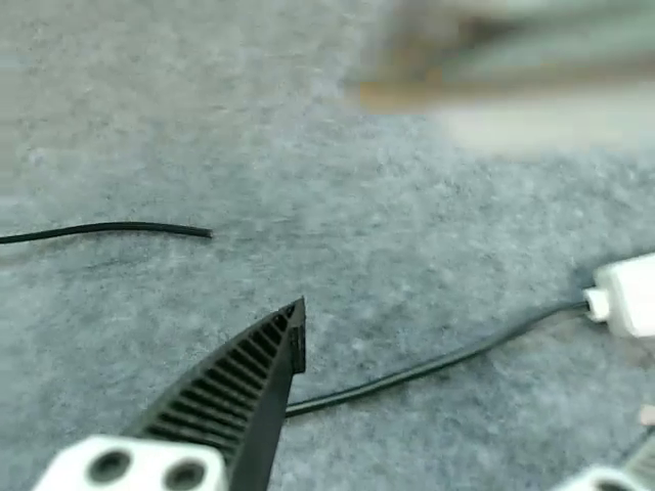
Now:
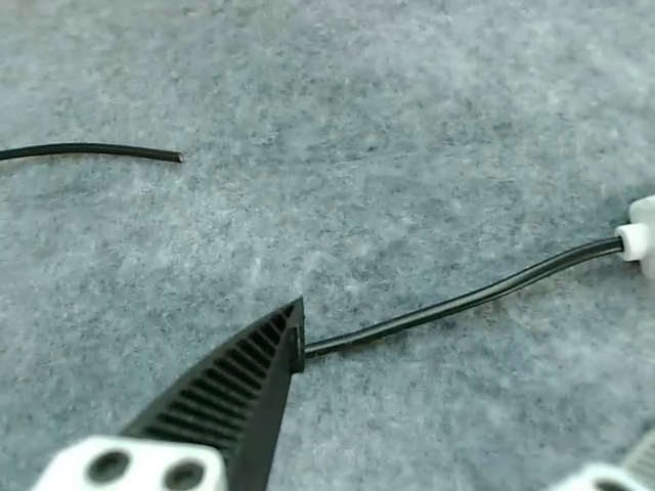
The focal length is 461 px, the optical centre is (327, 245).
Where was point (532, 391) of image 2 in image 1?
[518, 436]
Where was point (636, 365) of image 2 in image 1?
[608, 412]
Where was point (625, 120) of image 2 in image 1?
[589, 201]
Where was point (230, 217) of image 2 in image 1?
[254, 285]
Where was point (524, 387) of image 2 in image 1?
[510, 433]
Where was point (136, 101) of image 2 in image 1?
[174, 186]
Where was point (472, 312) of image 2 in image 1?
[463, 366]
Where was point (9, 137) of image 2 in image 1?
[65, 217]
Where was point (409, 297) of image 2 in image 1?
[409, 354]
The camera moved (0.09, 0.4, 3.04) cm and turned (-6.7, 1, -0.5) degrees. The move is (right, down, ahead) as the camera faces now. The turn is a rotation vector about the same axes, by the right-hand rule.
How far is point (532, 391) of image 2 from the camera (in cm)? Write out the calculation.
Match in image 1: (518, 436)
Lens distortion: small
Without the rotation = (518, 436) rotated by (6.7, -1, 0.5) degrees = (500, 376)
Parallax in x = 500 - 532 = -32 px
Pixels from centre = 500 - 327 = 173 px
Depth = (focal length · move right - pixels from centre · move ahead) / parallax = (461 · 0.09 - 173 · 3.04) / (-32) = (41.49 - 525.92) / (-32) = -484.43 / (-32) = 15.1 cm
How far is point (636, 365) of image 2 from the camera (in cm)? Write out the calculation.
Match in image 1: (608, 412)
Lens distortion: small
Without the rotation = (608, 412) rotated by (6.7, -1, 0.5) degrees = (587, 354)
Parallax in x = 587 - 636 = -49 px
Pixels from centre = 587 - 327 = 260 px
Depth = (focal length · move right - pixels from centre · move ahead) / parallax = (461 · 0.09 - 260 · 3.04) / (-49) = (41.49 - 790.4) / (-49) = -748.91 / (-49) = 15.3 cm
